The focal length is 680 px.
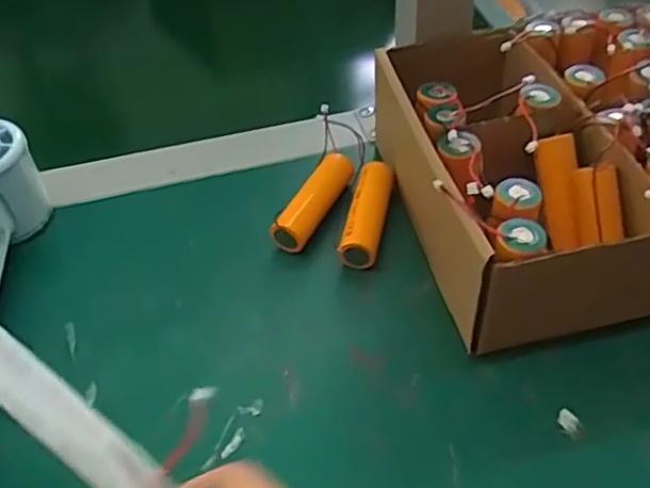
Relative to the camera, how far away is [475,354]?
1.153ft

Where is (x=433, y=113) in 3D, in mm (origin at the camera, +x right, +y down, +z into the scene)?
(59, -71, 373)

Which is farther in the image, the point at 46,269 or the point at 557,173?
the point at 46,269

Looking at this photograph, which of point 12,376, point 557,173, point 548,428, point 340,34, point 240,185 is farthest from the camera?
point 340,34

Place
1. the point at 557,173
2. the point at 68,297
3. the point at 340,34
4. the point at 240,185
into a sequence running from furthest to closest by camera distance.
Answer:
the point at 340,34 → the point at 240,185 → the point at 68,297 → the point at 557,173

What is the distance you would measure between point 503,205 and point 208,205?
19.6 cm

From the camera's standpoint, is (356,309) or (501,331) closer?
(501,331)

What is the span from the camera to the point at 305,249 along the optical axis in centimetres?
40.6

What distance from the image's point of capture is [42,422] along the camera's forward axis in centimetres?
23.6

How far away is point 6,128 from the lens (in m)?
0.408

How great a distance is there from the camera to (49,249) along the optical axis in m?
0.427

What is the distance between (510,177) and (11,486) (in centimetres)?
27.9

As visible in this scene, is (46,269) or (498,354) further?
(46,269)

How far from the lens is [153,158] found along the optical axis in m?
0.473

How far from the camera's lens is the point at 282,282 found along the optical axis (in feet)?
1.303

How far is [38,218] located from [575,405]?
12.96 inches

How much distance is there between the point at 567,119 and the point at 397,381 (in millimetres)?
167

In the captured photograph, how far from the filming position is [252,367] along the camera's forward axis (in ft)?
1.164

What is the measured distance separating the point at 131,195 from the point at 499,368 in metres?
0.259

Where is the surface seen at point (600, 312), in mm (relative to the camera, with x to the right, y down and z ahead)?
(140, 35, 348)

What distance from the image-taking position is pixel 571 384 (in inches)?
13.24

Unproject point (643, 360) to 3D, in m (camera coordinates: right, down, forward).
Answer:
(0.159, 0.058, 0.342)

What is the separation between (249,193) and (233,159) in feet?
0.118
